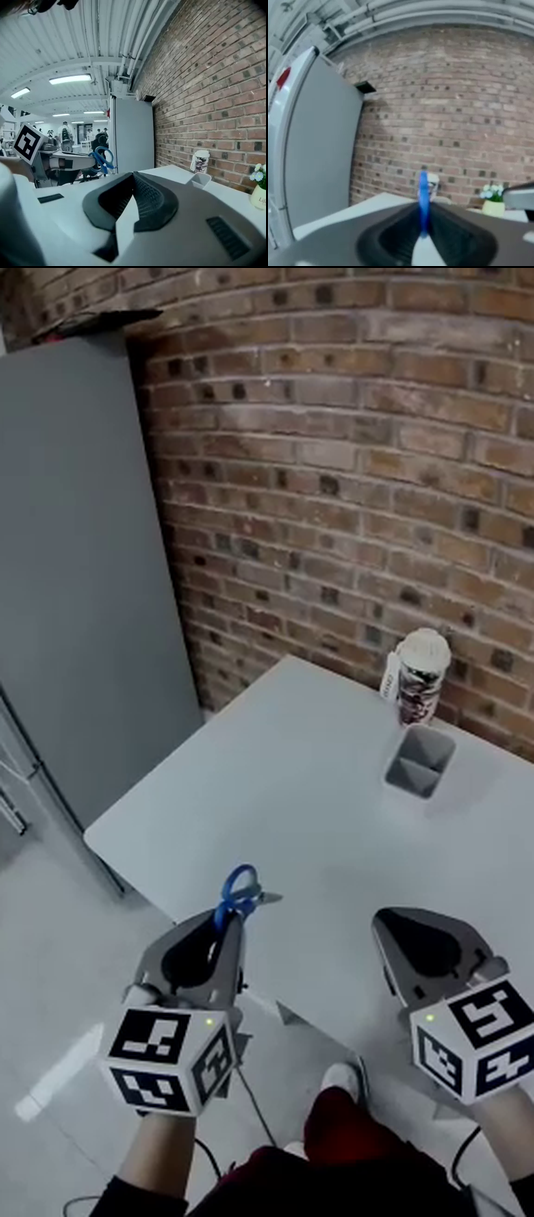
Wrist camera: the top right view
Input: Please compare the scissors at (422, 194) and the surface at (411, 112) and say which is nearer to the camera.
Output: the scissors at (422, 194)
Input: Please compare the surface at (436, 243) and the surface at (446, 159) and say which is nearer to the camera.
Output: the surface at (436, 243)
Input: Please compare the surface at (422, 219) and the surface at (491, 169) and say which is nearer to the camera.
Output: the surface at (422, 219)
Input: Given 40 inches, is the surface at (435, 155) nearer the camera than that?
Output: yes
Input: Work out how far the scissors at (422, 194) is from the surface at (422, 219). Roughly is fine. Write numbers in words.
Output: one inch
